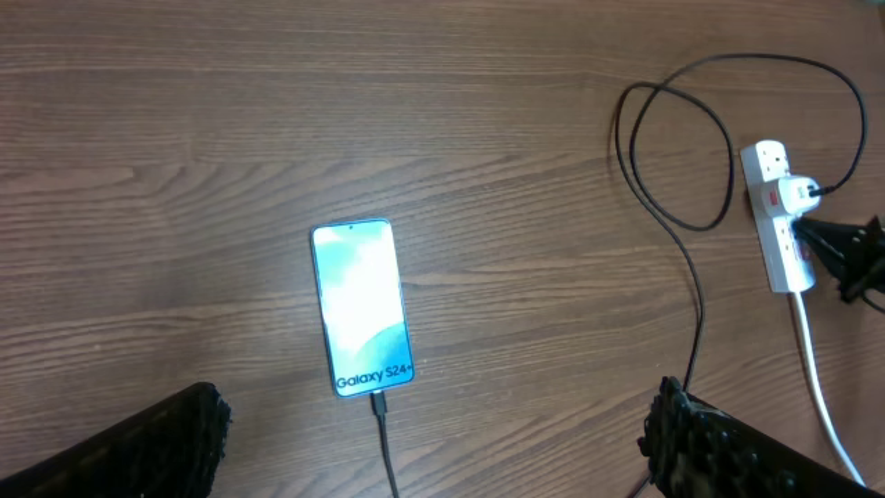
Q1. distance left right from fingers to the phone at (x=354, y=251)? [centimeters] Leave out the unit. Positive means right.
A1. -8.4

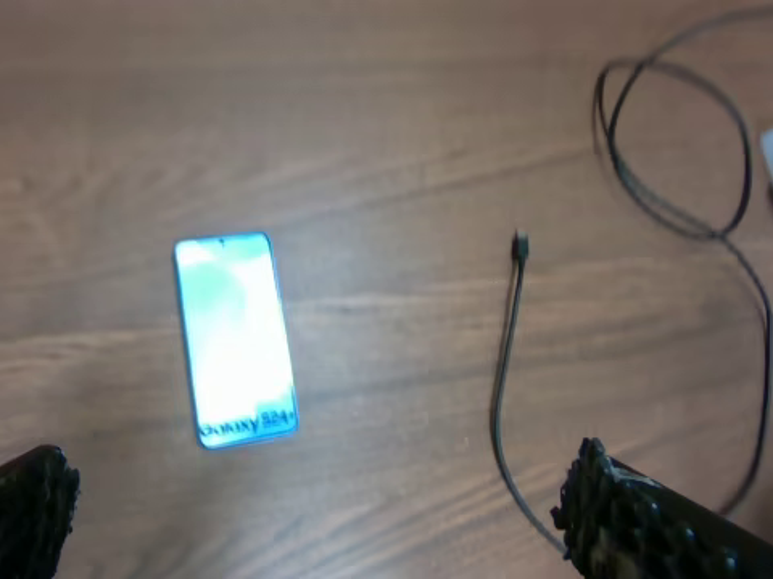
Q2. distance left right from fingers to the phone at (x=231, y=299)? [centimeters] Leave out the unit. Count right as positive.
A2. -7.4

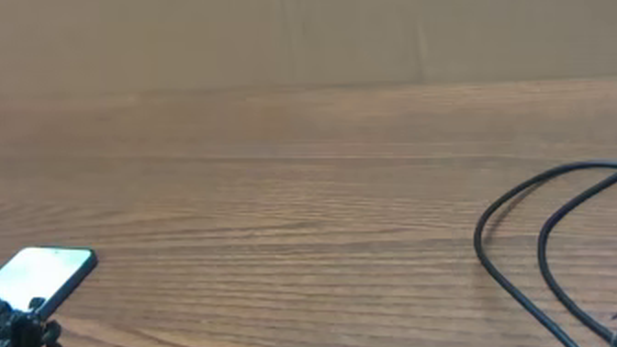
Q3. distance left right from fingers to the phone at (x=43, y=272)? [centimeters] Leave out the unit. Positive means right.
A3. -21.6

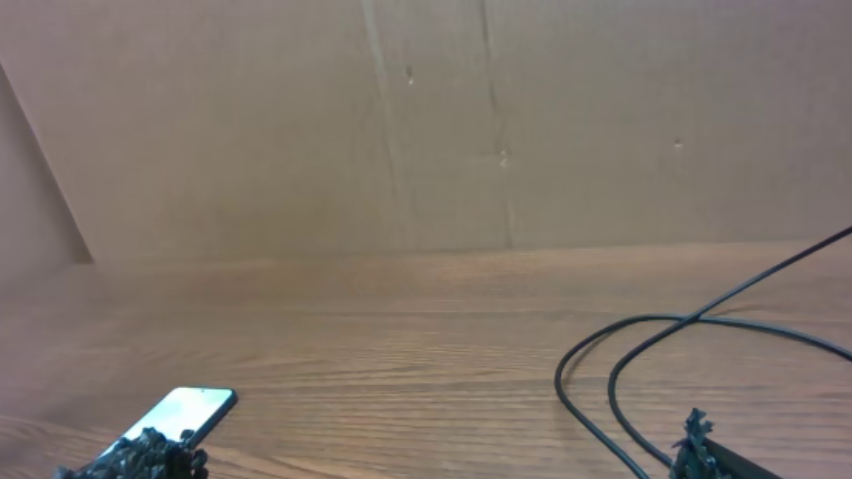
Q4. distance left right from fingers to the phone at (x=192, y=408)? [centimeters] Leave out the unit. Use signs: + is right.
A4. -21.6

